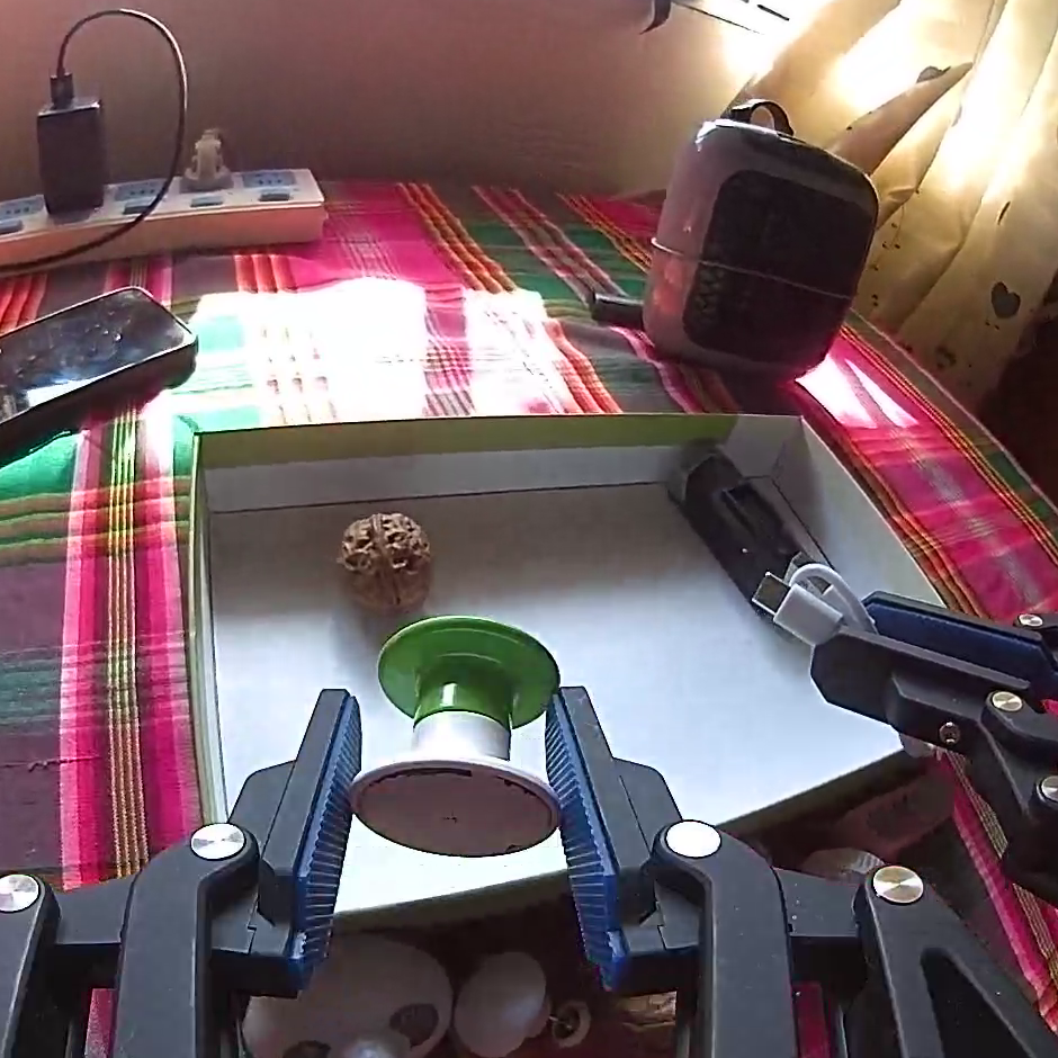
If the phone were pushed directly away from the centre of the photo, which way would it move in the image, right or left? left
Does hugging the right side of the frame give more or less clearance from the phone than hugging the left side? more
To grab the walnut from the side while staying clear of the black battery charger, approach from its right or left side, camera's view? left
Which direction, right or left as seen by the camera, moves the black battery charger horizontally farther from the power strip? right
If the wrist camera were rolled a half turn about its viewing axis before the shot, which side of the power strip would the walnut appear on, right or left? left
